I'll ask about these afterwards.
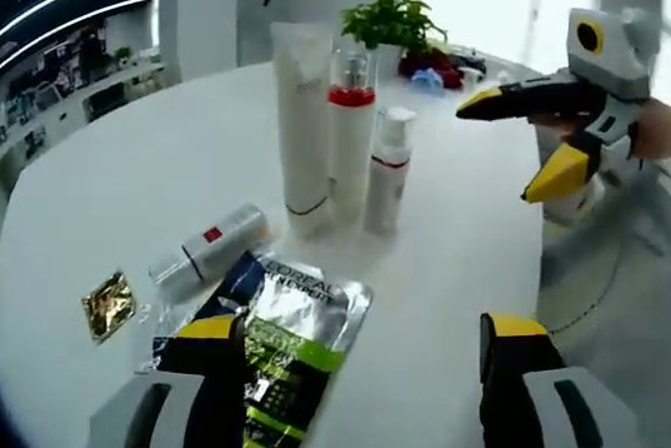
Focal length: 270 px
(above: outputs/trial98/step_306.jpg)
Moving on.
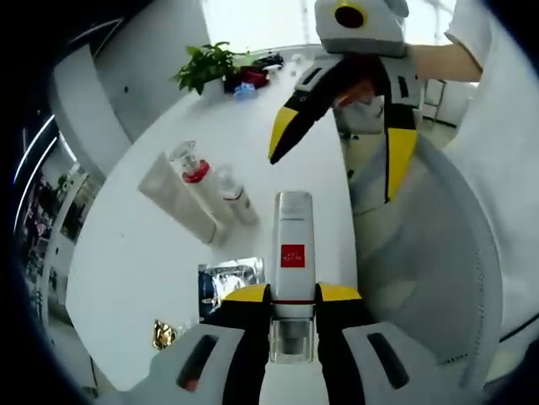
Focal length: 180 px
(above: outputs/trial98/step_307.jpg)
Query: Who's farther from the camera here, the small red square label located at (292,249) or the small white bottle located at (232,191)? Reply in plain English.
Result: Between the small red square label located at (292,249) and the small white bottle located at (232,191), the greater distance from the camera belongs to the small white bottle.
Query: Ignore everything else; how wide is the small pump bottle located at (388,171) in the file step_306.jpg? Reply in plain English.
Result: To grasp the small pump bottle located at (388,171) in the file step_306.jpg, the gripper must open about 3.2 cm.
